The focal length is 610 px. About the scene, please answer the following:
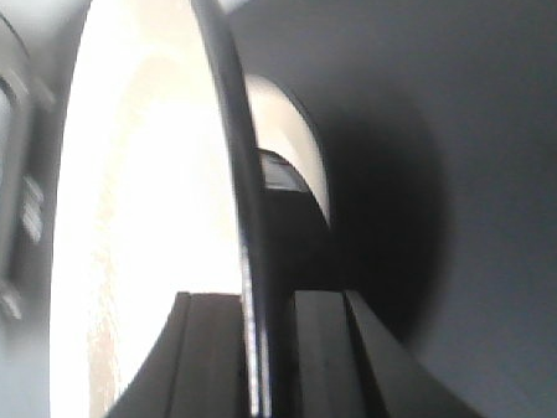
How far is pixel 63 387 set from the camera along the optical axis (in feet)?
0.82

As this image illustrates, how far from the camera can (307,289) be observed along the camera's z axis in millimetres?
112

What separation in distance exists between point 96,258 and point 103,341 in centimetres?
3.2

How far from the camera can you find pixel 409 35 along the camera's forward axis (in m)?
0.41

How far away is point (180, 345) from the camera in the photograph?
93mm

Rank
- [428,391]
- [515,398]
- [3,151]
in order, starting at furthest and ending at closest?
[3,151], [515,398], [428,391]

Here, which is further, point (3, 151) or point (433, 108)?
point (3, 151)

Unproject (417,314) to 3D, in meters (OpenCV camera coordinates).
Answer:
(0.081, 0.062, 0.366)

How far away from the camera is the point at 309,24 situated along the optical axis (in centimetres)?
51.2

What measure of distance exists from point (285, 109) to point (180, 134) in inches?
7.83

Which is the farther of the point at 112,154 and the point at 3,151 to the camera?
the point at 3,151

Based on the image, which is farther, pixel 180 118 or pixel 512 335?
pixel 512 335

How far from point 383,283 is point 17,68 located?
37.34 inches

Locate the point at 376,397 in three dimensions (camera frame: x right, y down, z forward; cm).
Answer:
(1.2, 2.4, 8.0)

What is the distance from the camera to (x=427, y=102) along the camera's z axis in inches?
15.33

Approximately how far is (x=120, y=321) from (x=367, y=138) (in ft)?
0.80

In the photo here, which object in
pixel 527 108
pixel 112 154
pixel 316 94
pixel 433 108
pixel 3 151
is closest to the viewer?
pixel 112 154

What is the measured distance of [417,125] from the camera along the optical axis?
15.47 inches

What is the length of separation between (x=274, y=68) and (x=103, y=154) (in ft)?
1.10

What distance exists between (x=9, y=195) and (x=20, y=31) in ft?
1.05

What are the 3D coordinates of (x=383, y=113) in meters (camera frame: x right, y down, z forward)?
(0.072, -0.066, 0.419)

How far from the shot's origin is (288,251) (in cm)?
13.3

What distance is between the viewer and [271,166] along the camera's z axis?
0.30m
